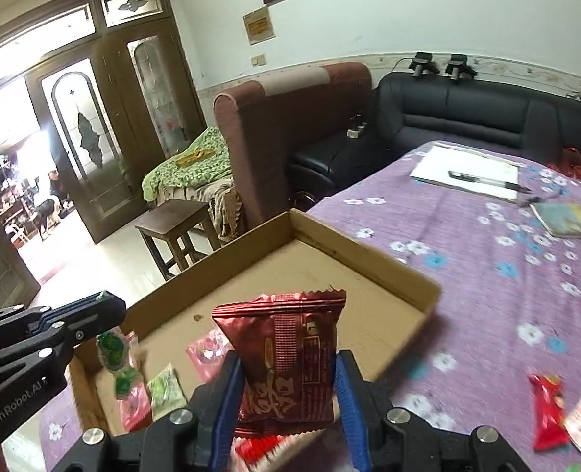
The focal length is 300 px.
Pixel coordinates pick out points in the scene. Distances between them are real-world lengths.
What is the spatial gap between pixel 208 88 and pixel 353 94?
1958mm

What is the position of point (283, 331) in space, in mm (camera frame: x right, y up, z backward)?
(-3, -35, -109)

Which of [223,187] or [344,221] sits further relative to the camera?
[223,187]

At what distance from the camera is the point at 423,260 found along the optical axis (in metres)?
0.31

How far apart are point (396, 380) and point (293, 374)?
0.14m

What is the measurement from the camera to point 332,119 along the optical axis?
1521 millimetres

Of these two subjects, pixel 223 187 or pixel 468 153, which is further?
pixel 223 187

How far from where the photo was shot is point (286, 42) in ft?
6.39

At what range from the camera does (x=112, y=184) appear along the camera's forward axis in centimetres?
260.0

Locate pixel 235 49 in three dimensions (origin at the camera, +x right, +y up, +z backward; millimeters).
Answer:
(-482, 1720, -2335)

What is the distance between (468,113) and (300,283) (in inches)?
51.88

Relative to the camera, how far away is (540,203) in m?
0.35

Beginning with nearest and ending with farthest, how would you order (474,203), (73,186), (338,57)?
(474,203) < (338,57) < (73,186)

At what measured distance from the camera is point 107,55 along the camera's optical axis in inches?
83.84

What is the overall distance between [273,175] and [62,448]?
1.34 metres

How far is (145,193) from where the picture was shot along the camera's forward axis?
2.39m

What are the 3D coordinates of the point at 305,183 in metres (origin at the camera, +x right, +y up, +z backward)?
(0.069, 0.246, -1.397)

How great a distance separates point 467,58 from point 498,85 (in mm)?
240

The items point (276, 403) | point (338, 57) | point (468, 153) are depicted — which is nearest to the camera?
point (276, 403)

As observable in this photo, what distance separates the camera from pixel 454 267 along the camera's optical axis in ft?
0.94

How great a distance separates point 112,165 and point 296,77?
2154 millimetres

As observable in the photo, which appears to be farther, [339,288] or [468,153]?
[468,153]

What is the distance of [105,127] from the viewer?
7.825ft
